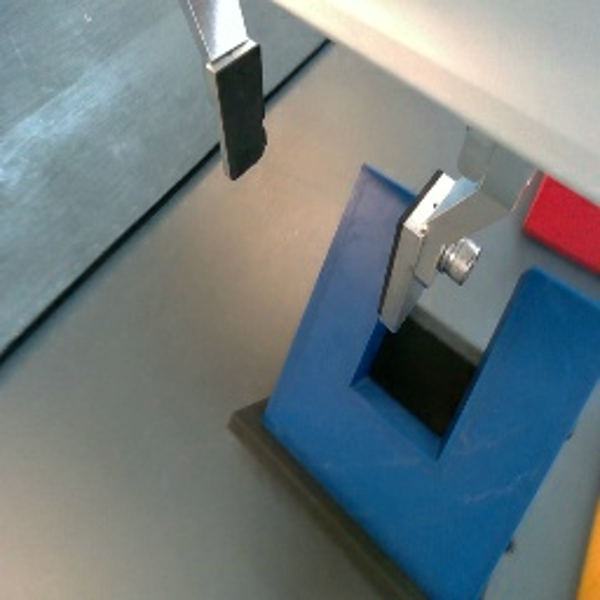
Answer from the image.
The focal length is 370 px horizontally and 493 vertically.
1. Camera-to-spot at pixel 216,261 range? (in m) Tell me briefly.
0.256 meters from the camera.
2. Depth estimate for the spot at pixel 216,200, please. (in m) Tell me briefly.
I'd say 0.282 meters.
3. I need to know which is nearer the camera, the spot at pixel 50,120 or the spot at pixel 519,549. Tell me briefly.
The spot at pixel 519,549 is closest.
